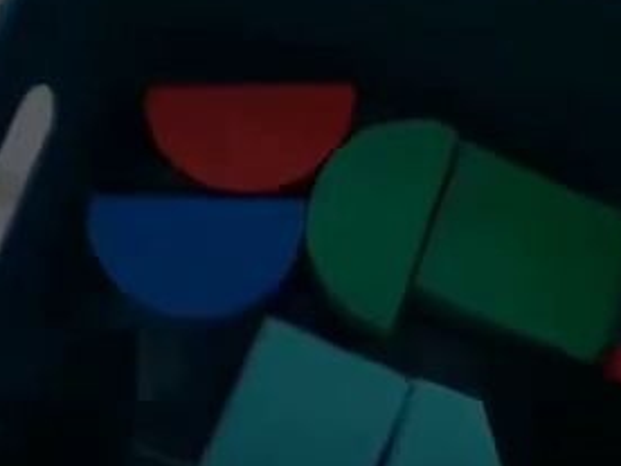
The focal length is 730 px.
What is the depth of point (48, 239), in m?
0.128
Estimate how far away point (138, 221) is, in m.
0.127
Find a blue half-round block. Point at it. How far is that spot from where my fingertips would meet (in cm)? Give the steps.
Where the fingertips would meet: at (322, 360), depth ≈ 10.9 cm
Blue half-round block: at (194, 253), depth ≈ 12.6 cm
Forward = object depth - fingertip depth = 12.6 - 10.9 = 1.7 cm
Right of the fingertips ≈ -2.0 cm
Down from the fingertips ≈ -1.6 cm
Straight-line distance = √(forward² + right² + down²) = √(1.7² + (-2.0)² + (-1.6)²) = 3.1 cm
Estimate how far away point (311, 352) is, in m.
0.130
